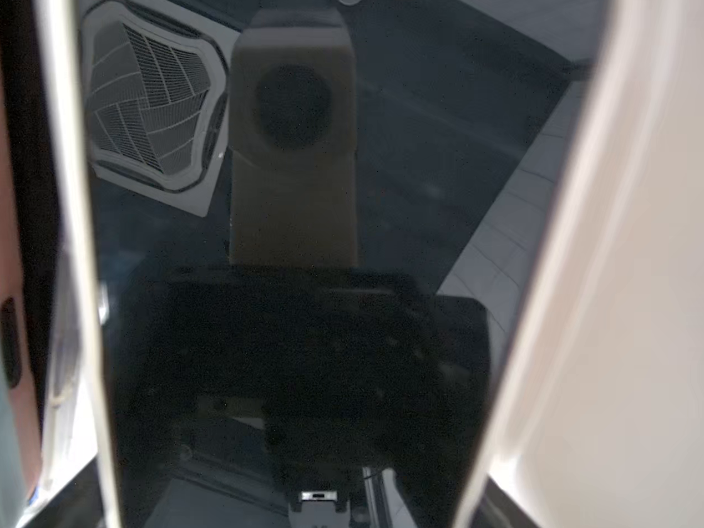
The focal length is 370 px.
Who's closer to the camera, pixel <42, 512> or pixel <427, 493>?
Pixel <42, 512> is closer to the camera.
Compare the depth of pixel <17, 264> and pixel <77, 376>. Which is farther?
Pixel <77, 376> is more distant.
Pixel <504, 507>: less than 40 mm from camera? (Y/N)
N
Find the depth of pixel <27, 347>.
The depth is 78 mm.
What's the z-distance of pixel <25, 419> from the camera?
I'd say 79 mm.
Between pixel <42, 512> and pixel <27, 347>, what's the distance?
Straight line: 41 mm.
